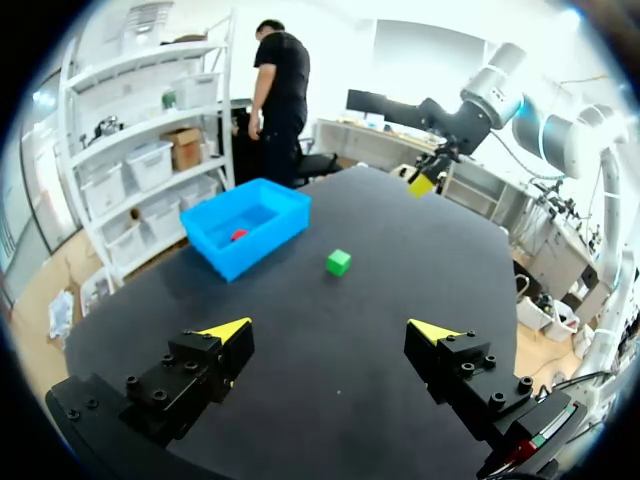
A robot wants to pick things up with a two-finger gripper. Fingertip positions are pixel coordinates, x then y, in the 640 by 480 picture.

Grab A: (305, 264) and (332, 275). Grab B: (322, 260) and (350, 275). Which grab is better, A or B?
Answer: B

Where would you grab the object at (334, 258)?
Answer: [[326, 259], [350, 272]]

